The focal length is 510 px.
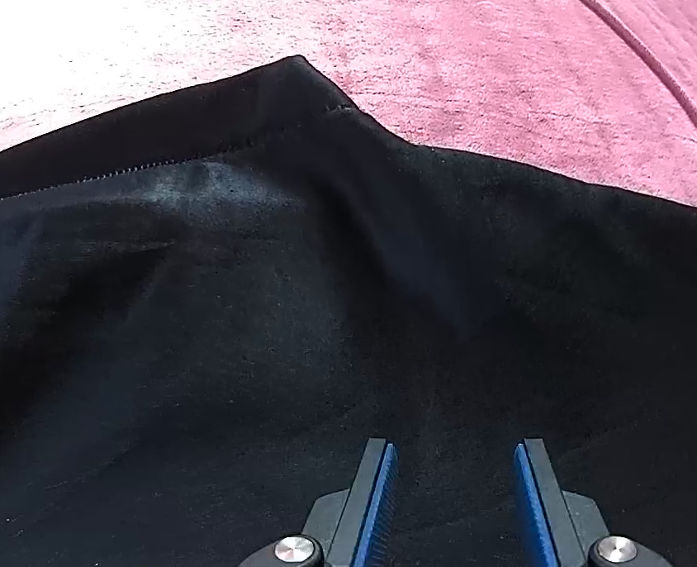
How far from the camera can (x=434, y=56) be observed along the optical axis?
8.91 inches

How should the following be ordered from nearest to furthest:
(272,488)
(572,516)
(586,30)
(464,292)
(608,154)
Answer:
(572,516) → (272,488) → (464,292) → (608,154) → (586,30)

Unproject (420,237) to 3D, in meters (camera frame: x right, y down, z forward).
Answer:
(0.025, -0.016, 0.175)

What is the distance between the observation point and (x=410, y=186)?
17.9 centimetres

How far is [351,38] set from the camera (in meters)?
0.222

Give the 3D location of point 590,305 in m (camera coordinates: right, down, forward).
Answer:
(0.092, 0.008, 0.179)

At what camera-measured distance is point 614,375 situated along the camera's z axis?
0.169 metres

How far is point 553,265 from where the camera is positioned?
0.598 feet

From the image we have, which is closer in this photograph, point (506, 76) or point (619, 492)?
point (619, 492)

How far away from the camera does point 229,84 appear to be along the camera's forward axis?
187mm

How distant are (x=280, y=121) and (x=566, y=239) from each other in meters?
0.120

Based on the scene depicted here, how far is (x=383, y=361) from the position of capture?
0.521 ft

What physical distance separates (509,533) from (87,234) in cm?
16.5

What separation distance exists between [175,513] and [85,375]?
0.161 ft

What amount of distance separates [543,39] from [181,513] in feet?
0.957

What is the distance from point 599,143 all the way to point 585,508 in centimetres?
19.6

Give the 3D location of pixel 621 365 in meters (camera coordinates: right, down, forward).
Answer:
(0.102, 0.031, 0.171)

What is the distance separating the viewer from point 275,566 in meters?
0.073

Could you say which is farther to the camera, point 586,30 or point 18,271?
point 586,30

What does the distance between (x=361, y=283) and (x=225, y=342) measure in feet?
0.157

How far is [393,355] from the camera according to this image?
0.160 metres

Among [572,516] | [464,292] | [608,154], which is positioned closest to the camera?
[572,516]

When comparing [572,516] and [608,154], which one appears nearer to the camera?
[572,516]
